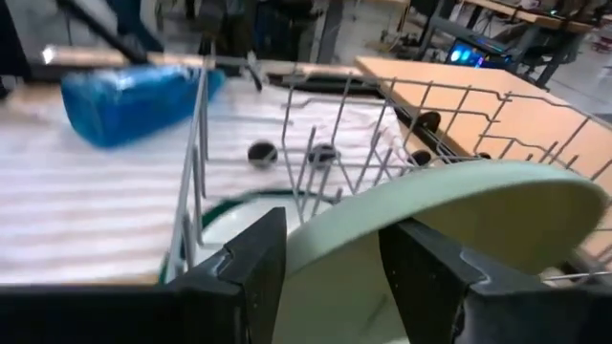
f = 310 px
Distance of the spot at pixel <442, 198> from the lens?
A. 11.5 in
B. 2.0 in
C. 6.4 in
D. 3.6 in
D
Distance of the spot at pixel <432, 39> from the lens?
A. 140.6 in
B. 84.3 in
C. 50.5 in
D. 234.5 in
A
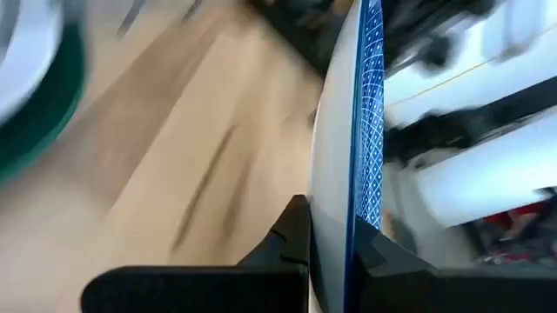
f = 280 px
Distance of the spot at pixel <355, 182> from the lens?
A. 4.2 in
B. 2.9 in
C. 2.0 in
B
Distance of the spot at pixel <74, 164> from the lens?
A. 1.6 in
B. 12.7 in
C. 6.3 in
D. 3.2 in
C
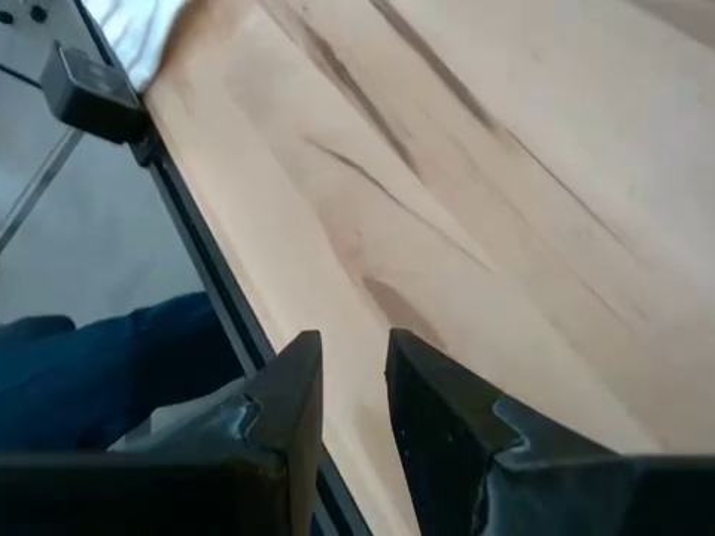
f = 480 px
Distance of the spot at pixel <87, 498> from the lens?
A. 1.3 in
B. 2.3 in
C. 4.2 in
A
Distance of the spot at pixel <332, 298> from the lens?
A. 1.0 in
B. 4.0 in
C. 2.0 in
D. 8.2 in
D
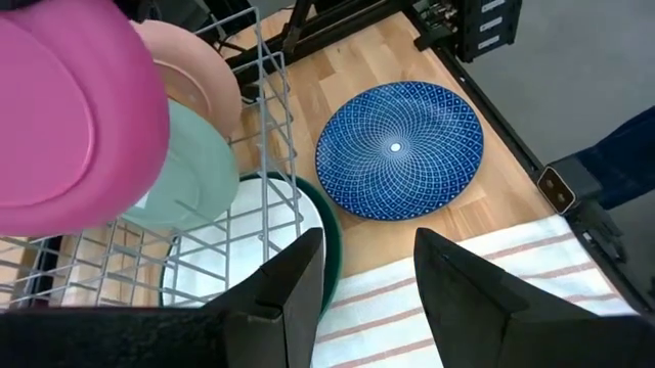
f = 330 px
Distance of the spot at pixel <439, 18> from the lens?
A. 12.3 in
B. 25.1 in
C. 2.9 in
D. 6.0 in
B
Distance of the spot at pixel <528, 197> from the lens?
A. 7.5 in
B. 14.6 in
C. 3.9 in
B
